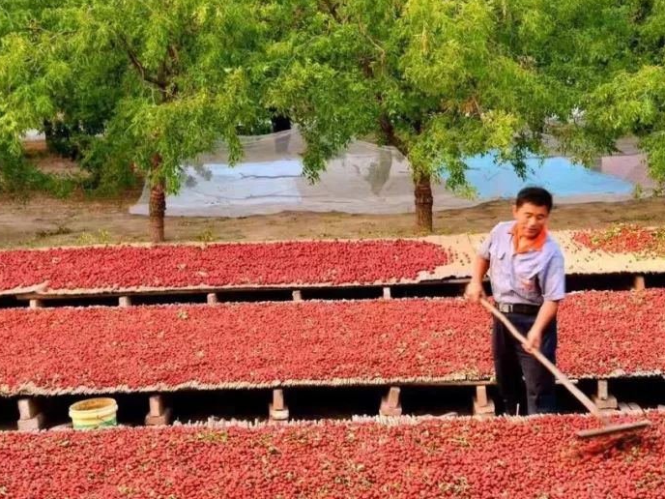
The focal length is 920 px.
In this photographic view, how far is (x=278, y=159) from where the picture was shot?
16.3 m

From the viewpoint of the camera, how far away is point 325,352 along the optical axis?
7.26m

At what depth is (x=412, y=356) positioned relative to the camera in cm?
712

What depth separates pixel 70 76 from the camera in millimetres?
10727

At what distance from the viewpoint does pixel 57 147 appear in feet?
58.2

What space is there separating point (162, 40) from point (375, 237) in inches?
158

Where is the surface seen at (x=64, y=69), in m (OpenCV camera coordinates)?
(-3.02, -2.03, 10.52)

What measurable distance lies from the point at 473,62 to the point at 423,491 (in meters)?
6.71

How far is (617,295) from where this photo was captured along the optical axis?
8.48 m

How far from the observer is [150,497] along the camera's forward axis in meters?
4.93

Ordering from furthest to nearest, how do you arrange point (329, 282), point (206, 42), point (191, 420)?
point (206, 42), point (329, 282), point (191, 420)

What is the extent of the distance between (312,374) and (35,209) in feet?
37.9

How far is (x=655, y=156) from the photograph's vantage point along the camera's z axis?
11.4 m

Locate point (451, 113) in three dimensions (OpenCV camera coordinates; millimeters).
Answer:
(1479, -1680, 11348)

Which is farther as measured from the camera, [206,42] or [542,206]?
[206,42]

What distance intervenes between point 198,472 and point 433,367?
7.48 feet

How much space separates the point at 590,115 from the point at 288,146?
629 centimetres

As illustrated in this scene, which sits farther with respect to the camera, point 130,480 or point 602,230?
point 602,230

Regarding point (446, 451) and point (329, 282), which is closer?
point (446, 451)

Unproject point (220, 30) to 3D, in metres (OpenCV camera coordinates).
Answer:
(-1.29, -2.53, 10.73)

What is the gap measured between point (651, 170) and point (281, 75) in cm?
481

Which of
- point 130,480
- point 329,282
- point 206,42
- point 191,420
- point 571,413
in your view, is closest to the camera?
point 130,480

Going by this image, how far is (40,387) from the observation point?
697 cm
